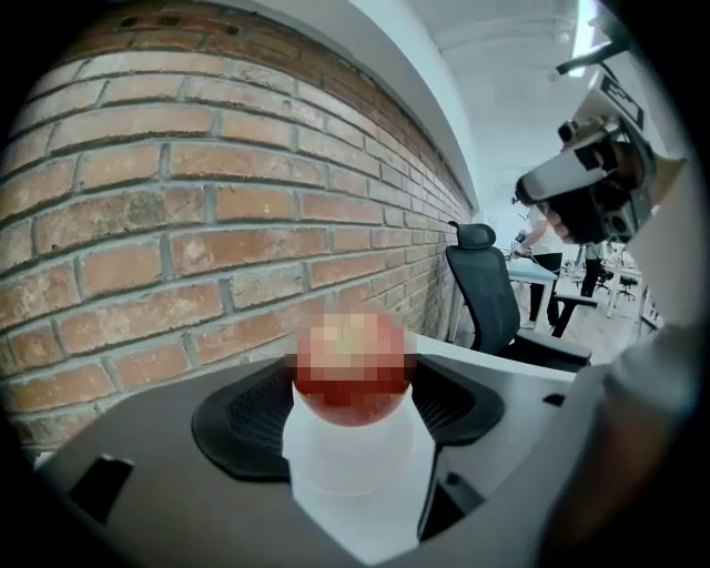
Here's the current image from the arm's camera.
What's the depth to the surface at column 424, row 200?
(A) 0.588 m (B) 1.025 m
A
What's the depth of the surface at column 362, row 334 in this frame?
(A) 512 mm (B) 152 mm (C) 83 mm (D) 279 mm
C
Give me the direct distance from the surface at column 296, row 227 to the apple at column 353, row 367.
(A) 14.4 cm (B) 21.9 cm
B
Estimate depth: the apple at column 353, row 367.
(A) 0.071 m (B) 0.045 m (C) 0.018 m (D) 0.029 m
A
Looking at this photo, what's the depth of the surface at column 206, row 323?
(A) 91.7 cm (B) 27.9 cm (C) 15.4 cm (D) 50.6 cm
C
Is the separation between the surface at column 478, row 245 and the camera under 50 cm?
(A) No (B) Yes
A
